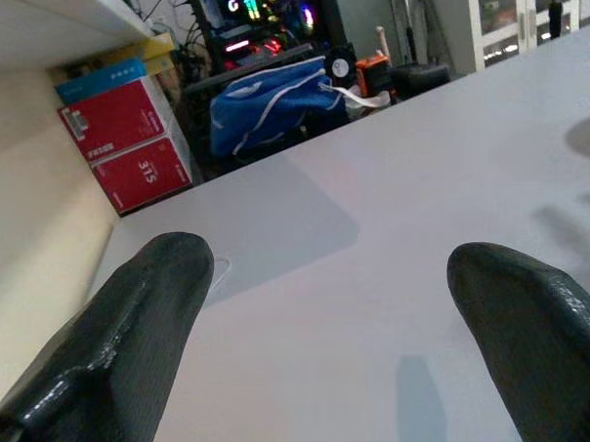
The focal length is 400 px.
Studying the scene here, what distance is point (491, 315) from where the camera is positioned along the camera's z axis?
0.275ft

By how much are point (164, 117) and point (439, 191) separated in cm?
56.2

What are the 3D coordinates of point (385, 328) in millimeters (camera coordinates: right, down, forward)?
(65, 77, 285)

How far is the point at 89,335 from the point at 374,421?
209mm

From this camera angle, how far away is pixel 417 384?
0.783 feet

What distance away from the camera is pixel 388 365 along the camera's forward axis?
0.845 ft

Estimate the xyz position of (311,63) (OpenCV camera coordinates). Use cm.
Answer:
(3.5, -33.5, 84.1)

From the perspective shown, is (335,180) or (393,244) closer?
(393,244)

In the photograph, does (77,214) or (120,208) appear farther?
(120,208)

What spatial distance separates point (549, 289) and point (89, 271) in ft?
1.888

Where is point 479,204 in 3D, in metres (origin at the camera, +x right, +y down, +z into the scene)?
(0.177, -0.016, 0.378)

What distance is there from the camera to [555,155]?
0.412 metres

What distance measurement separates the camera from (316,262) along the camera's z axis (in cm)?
38.5

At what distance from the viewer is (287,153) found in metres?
0.732

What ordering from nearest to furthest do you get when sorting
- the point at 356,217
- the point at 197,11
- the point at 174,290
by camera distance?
the point at 174,290 → the point at 356,217 → the point at 197,11

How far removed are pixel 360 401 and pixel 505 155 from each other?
34.0 centimetres

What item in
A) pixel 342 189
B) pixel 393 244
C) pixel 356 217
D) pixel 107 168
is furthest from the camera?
pixel 107 168

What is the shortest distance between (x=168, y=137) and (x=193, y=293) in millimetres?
706

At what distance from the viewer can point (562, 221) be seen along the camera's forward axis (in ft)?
1.050

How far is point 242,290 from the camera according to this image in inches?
15.19

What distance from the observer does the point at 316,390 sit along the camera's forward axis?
0.259 metres

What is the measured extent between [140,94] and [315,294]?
54.6 cm

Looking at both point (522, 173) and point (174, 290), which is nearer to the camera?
point (174, 290)
